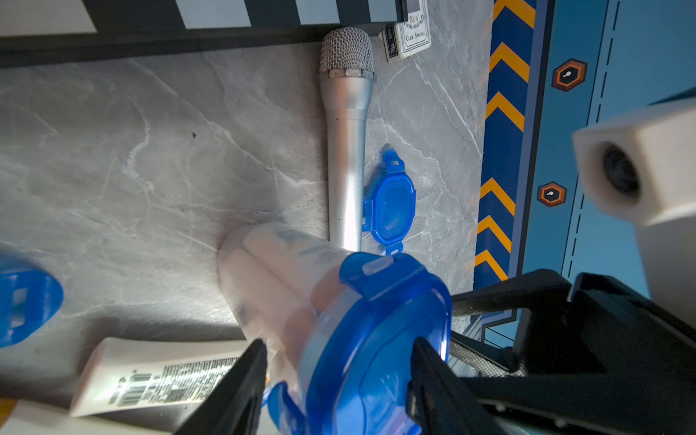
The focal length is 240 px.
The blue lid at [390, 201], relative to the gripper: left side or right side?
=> right
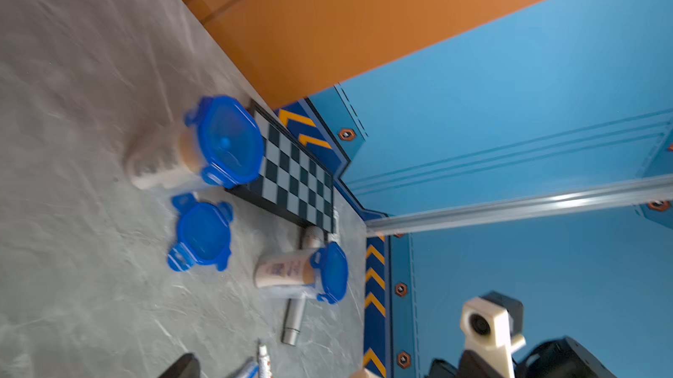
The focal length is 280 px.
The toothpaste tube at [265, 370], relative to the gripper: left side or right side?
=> left
